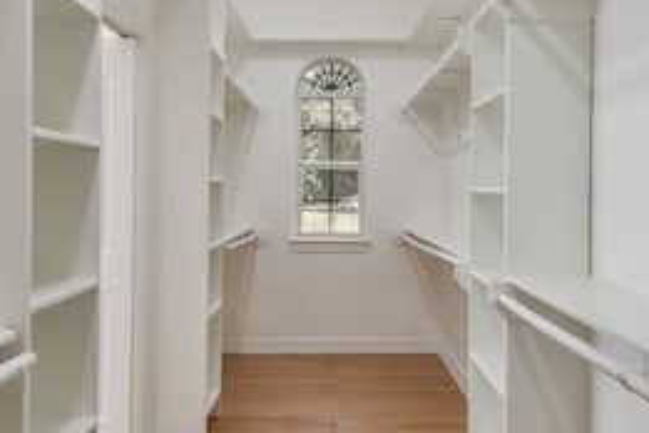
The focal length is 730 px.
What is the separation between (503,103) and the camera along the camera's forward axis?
2676mm

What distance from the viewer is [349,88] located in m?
5.66

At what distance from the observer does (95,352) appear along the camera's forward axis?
6.16 ft

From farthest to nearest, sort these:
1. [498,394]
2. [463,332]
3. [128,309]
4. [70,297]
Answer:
[463,332] → [128,309] → [498,394] → [70,297]

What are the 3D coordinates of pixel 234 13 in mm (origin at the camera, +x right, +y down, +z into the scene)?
(-546, -1247, 4425)

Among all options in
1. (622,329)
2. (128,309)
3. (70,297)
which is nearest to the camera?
(622,329)

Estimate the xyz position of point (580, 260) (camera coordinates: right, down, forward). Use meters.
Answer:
(0.83, 0.14, 2.36)

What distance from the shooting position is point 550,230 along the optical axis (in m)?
2.36

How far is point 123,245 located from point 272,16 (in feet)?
8.33

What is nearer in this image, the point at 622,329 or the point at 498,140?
the point at 622,329

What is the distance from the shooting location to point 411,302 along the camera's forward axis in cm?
561

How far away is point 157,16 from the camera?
11.2ft

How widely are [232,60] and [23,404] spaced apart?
4.20 meters

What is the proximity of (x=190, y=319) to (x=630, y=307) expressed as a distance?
2.26 m

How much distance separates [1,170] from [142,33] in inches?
79.3

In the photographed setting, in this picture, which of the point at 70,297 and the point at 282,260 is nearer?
the point at 70,297

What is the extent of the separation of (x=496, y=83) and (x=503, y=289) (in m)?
0.92

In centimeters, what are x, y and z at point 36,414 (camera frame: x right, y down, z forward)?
(-72, 49, 185)

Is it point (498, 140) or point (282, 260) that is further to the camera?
point (282, 260)

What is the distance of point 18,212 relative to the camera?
1403 mm

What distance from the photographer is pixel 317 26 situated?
522 cm

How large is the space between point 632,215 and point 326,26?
11.7 ft

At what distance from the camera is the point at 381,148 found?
5627 millimetres
